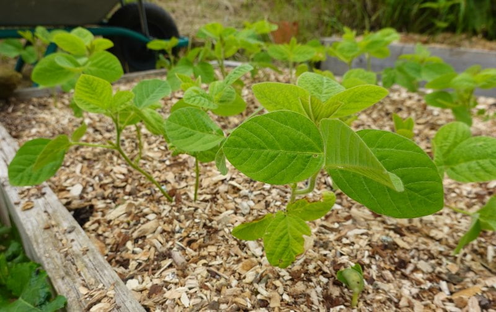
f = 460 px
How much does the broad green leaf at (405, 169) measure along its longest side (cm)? 7.9 cm
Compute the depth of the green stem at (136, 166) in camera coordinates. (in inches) 20.8 in
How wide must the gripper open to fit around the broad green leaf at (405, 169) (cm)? 5.3 cm
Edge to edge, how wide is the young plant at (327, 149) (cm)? 15.2 cm
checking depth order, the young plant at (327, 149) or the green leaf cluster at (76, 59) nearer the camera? The young plant
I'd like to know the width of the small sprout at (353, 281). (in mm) 19 mm
